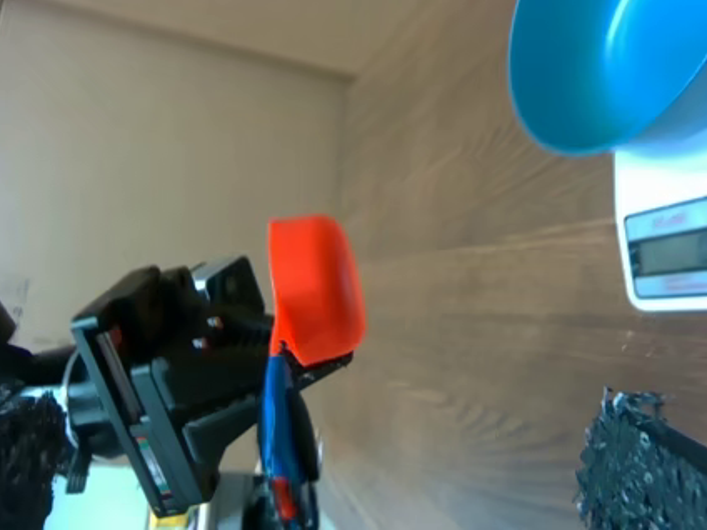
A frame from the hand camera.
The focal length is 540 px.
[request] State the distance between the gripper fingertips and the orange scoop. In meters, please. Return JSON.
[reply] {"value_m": 0.109}
